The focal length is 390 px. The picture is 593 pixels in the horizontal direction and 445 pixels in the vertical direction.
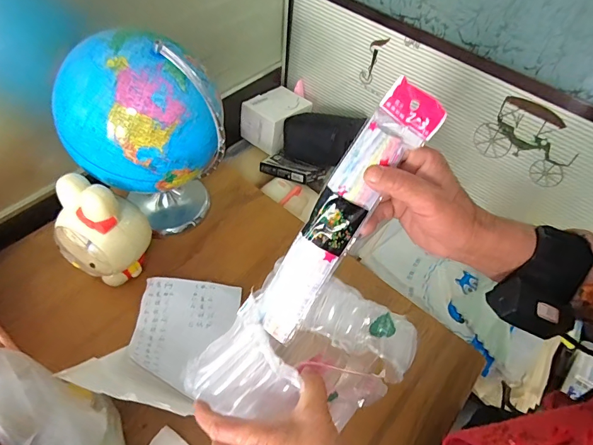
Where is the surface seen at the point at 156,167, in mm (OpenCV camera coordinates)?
(-182, -71, 506)

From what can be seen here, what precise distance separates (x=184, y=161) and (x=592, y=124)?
2.211ft

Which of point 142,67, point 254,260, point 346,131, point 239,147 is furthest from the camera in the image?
point 239,147

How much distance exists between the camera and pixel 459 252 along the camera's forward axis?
339 mm

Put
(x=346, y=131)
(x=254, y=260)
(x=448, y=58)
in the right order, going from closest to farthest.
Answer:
(x=254, y=260) → (x=448, y=58) → (x=346, y=131)

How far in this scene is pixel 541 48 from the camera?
64.9cm

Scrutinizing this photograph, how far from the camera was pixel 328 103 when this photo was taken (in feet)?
3.295

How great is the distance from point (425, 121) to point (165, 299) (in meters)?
0.455

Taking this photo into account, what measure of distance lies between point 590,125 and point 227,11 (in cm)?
71.5

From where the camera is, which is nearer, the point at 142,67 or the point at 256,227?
the point at 142,67

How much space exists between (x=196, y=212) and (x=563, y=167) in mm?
704

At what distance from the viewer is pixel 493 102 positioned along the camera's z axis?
0.753m

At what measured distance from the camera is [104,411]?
44.7cm

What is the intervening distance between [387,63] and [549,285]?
65.3 centimetres

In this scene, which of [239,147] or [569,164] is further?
[239,147]

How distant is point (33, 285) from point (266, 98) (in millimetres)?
633

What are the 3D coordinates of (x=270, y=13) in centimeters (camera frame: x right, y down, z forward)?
(-5.9, -46.3, 86.3)

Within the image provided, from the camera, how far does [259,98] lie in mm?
957

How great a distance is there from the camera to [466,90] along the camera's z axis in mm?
772

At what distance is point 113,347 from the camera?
21.58 inches

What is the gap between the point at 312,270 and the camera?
35.6 centimetres

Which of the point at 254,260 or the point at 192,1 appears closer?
the point at 254,260

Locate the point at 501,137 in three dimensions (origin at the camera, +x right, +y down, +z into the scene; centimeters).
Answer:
(41.3, -17.0, 78.3)
